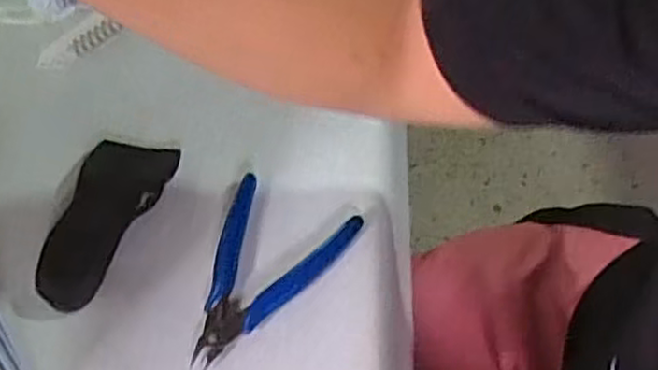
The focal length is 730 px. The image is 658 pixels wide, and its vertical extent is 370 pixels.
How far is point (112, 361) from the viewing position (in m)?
0.413

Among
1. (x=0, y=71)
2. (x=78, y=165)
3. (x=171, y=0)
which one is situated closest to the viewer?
(x=171, y=0)

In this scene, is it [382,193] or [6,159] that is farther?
[6,159]

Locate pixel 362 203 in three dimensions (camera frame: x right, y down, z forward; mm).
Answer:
(20, 11, 443)

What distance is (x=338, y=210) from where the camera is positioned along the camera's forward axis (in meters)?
0.443

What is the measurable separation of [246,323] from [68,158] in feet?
0.587

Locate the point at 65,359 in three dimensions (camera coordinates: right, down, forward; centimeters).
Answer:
(-14.7, 9.8, 41.9)

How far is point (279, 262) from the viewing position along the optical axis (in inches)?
16.94

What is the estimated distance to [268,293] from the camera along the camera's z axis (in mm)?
418

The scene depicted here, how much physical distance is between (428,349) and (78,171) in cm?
30.1

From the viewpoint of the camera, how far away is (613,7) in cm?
25.4

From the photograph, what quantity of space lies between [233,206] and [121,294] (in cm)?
8.3

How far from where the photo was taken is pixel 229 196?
46.2 centimetres

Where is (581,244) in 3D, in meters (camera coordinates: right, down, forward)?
(0.186, 0.044, 0.525)

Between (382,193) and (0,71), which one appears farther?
(0,71)

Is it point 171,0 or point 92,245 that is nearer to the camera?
point 171,0

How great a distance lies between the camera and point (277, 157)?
0.468 metres

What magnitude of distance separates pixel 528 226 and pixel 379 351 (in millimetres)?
225

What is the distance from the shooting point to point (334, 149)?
46.6 cm

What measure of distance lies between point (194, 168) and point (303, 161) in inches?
2.71

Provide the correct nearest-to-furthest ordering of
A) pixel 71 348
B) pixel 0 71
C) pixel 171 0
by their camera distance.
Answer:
1. pixel 171 0
2. pixel 71 348
3. pixel 0 71

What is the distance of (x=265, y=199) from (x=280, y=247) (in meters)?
0.036

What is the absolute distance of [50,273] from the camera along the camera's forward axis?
17.49 inches
